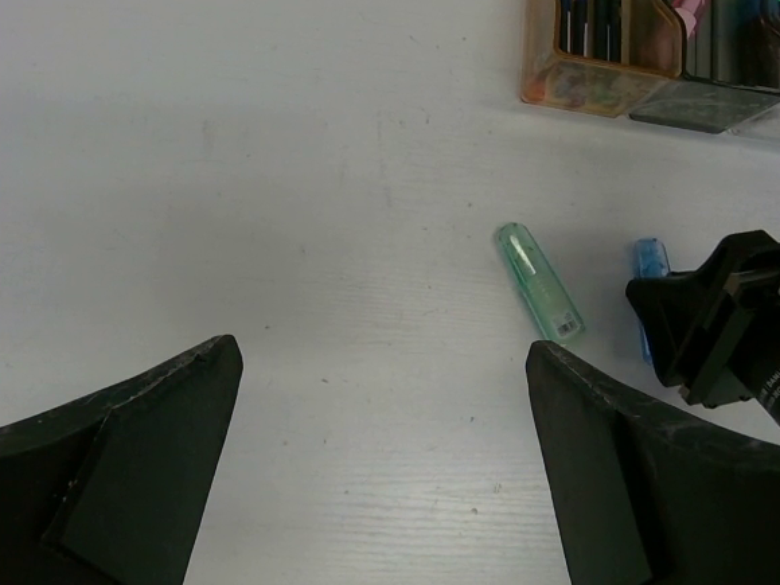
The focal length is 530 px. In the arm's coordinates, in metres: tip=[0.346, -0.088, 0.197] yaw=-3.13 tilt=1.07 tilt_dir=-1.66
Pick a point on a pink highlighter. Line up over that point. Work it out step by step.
Pink highlighter: at (693, 0)
Where the gripper would land: (341, 370)
Error right in the picture ≈ 0.246 m
Error up in the picture ≈ 0.265 m
Picture right, in the arm's axes = (cos(yaw), sin(yaw)) = (cos(-3.13), sin(-3.13)) = (-1.000, -0.012)
Picture up, in the arm's axes = (-sin(yaw), cos(yaw)) = (0.012, -1.000)
Move = error right · picture right + error up · picture up = 0.246 · (-1.000, -0.012) + 0.265 · (0.012, -1.000) = (-0.243, -0.268) m
New position = tip + move = (0.346, -0.088) + (-0.243, -0.268) = (0.103, -0.356) m
Length of the move = √((-0.243)² + (-0.268)²) = 0.362 m
Lined up before the move (within 0.02 m)? 0.362 ≥ 0.02, so no
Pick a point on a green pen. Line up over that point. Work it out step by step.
Green pen: at (558, 319)
Where the gripper would land: (341, 370)
Error right in the picture ≈ 0.134 m
Error up in the picture ≈ 0.032 m
Picture right, in the arm's axes = (cos(yaw), sin(yaw)) = (cos(-3.13), sin(-3.13)) = (-1.000, -0.012)
Picture up, in the arm's axes = (-sin(yaw), cos(yaw)) = (0.012, -1.000)
Move = error right · picture right + error up · picture up = 0.134 · (-1.000, -0.012) + 0.032 · (0.012, -1.000) = (-0.134, -0.034) m
New position = tip + move = (0.346, -0.088) + (-0.134, -0.034) = (0.212, -0.122) m
Length of the move = √((-0.134)² + (-0.034)²) = 0.138 m
Lined up before the move (within 0.02 m)? 0.138 ≥ 0.02, so no
